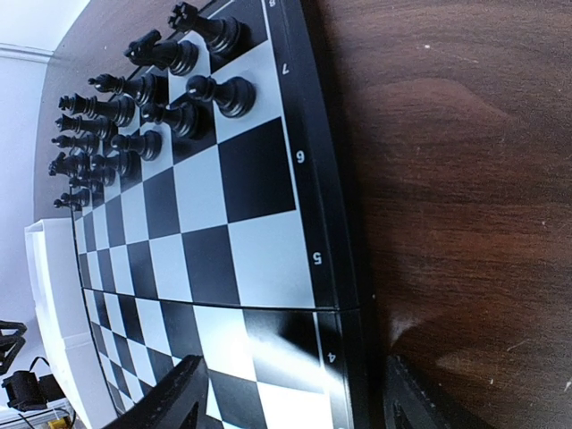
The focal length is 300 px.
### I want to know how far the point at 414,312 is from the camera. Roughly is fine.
I'd estimate 9 cm.

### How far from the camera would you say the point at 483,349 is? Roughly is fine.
Its depth is about 8 cm.

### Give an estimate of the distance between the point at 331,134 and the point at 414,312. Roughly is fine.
I'd say 6 cm.

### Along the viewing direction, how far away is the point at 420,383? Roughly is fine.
About 7 cm from the camera.

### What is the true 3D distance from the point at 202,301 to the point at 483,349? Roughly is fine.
Around 11 cm, point to point.

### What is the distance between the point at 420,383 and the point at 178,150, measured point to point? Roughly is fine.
Around 13 cm.

